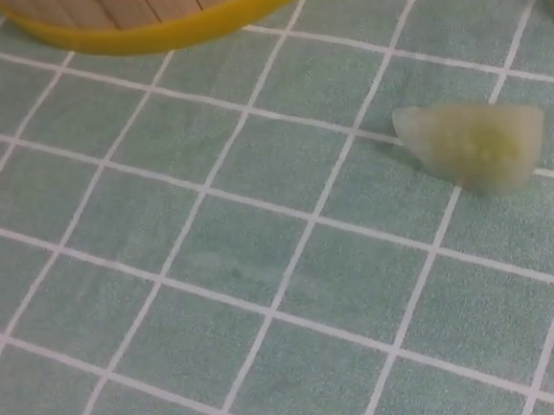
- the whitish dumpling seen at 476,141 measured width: 1.2 inches
